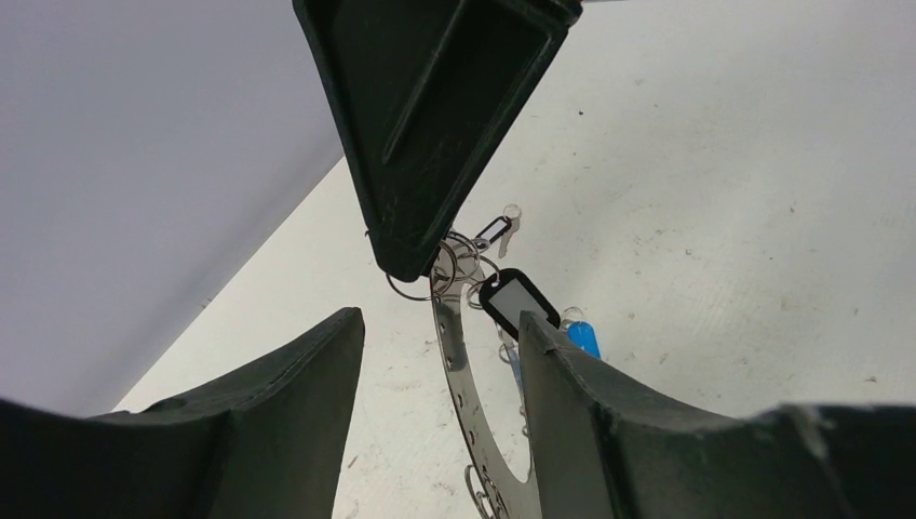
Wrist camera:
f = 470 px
[request] If the black-tagged key @ (510, 294) is ranked as less distant from the camera than the silver key @ (513, 211), is that ranking wrong or correct?
[reply] correct
[request] Suppose you list the objects from nearest to farthest relative to the camera. Is the black-tagged key @ (510, 294) listed earlier than the silver key @ (513, 211)?
[reply] yes
